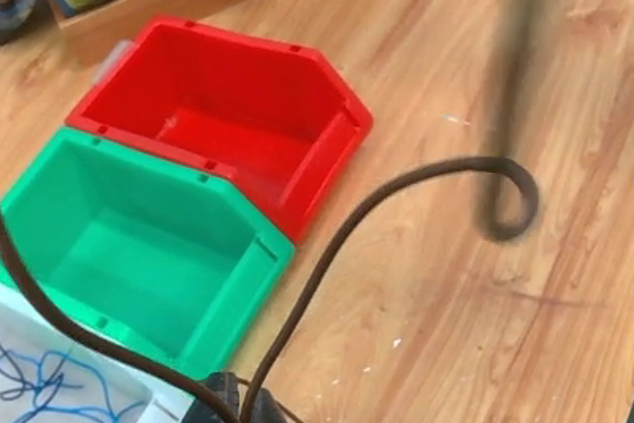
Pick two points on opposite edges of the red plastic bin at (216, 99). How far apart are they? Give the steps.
Real span: about 18.2 cm
Opposite edges: (126, 54), (344, 166)
Span in pixels = sqrt((344 - 126)^2 + (166 - 54)^2) = 245 px
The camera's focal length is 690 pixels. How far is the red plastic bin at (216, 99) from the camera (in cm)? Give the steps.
Distance from the camera = focal length * real span / span in pixels = 690 * 18.2 / 245 = 51.3 cm
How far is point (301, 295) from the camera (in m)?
0.45
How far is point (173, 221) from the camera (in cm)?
48.8
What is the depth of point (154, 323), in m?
0.48
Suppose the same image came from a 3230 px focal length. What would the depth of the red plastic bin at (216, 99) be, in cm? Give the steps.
Distance from the camera = focal length * real span / span in pixels = 3230 * 18.2 / 245 = 239.9 cm
